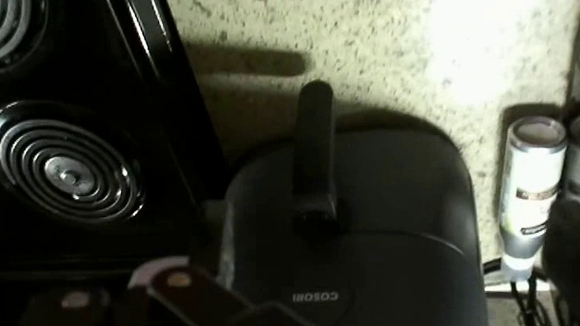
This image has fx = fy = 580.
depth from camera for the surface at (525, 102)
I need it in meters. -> 0.568 m
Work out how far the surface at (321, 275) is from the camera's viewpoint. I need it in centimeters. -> 45.9 cm
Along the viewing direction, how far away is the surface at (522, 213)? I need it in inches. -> 23.6 in
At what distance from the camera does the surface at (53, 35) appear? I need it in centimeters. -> 51.3 cm
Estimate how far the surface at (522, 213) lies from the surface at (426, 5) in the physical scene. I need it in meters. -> 0.242 m
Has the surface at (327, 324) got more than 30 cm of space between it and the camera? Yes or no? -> Yes
